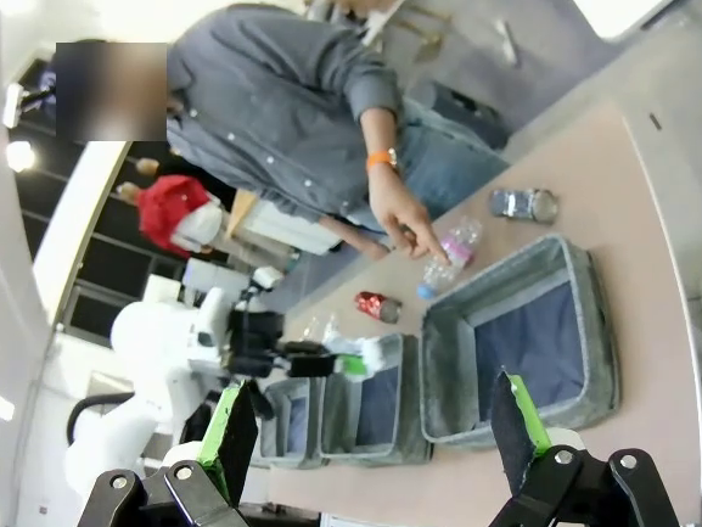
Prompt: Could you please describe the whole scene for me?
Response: A person in a grey button-up shirt and jeans stands at a table holding fabric bins, cans and a plastic bottle, reaching toward the bottle. A white robot arm works over one of the bins, and black gripper jaws with green edges show at the bottom of the view. Someone in a red top is in the background, and the whole view is tilted.

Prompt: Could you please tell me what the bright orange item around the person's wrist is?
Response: A wristband, possibly a watch strap

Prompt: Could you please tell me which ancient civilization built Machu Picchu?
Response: Machu Picchu was built by the Inca civilization.

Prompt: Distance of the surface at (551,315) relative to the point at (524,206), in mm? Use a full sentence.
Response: The estimated distance from the surface at (551,315) to the point at (524,206) is 170 mm.

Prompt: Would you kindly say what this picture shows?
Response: It shows a tilted view of a table with grey bins and drink containers, with a robot arm and a person reaching in beside it.

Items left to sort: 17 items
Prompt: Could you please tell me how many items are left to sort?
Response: 17 items

